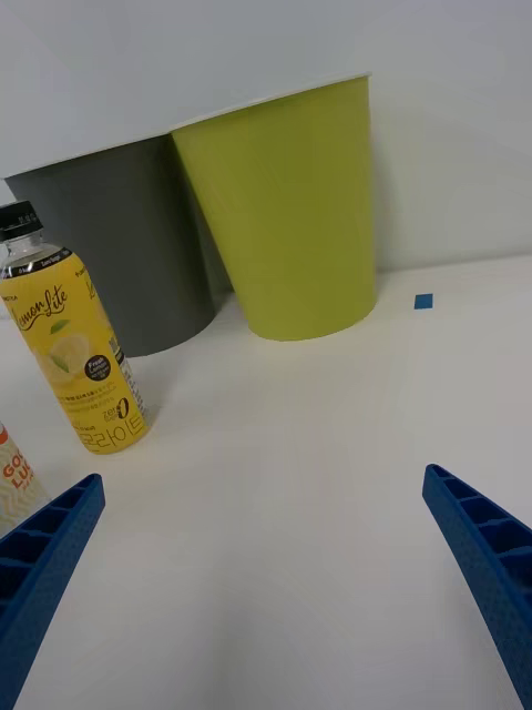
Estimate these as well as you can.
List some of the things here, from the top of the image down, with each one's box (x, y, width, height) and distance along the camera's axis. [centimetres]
- lime green trash bin: [173, 75, 202, 266]; 38.3 cm
- dark gray trash bin: [7, 135, 208, 221]; 44.5 cm
- yellow lemon drink bottle: [0, 201, 147, 253]; 30.6 cm
- small blue square: [415, 293, 18, 17]; 48.5 cm

